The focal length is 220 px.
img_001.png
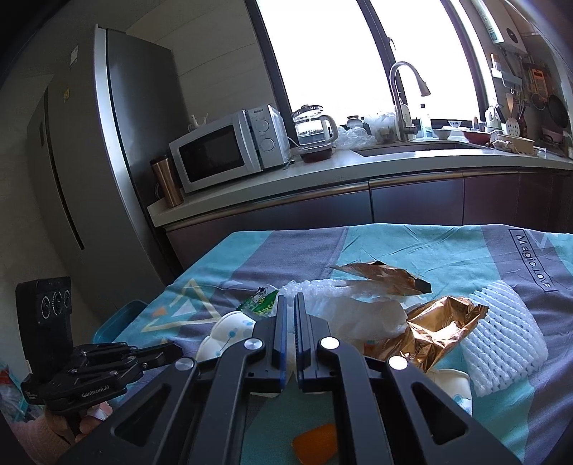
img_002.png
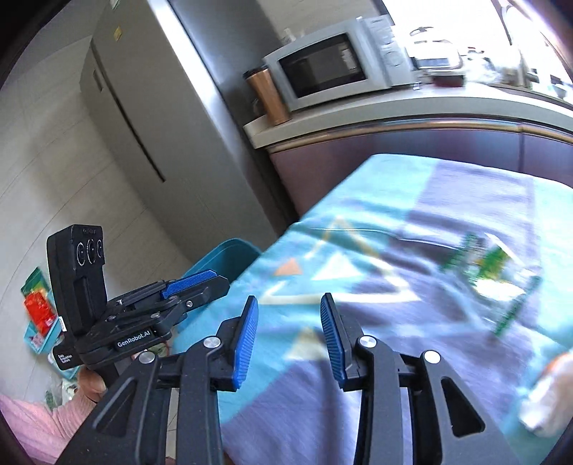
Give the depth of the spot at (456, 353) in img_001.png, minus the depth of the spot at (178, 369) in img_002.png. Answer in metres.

0.080 meters

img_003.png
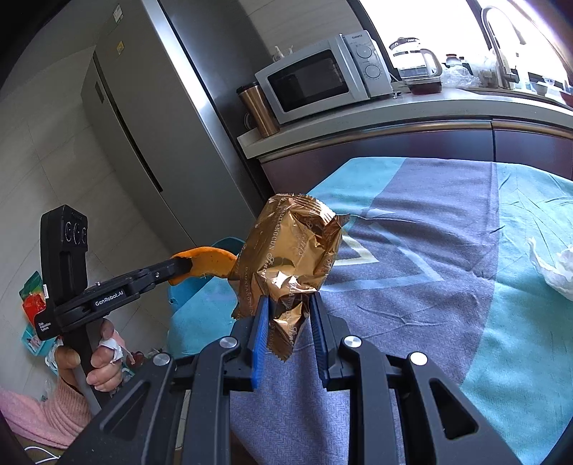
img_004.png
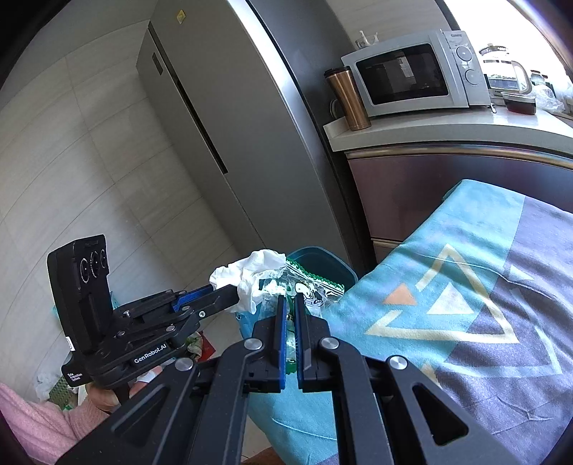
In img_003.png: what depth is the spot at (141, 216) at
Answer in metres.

1.215 meters

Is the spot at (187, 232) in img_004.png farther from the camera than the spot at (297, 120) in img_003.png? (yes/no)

Yes

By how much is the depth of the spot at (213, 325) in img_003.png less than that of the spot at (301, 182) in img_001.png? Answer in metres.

0.382 meters

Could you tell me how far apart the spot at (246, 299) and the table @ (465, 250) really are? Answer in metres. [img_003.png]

0.194 meters

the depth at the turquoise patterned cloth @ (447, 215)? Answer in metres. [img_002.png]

0.195 meters

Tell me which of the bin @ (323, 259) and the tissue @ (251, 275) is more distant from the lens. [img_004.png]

The bin

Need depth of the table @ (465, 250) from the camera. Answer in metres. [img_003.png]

0.155 meters

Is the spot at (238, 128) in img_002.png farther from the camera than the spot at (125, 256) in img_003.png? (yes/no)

No

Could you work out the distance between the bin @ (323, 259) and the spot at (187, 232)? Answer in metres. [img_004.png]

1.110 meters

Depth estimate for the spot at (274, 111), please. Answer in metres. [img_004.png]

0.526 meters

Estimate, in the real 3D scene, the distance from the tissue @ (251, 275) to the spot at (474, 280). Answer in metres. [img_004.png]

0.221 meters

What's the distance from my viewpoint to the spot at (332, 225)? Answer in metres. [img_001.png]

0.652 meters

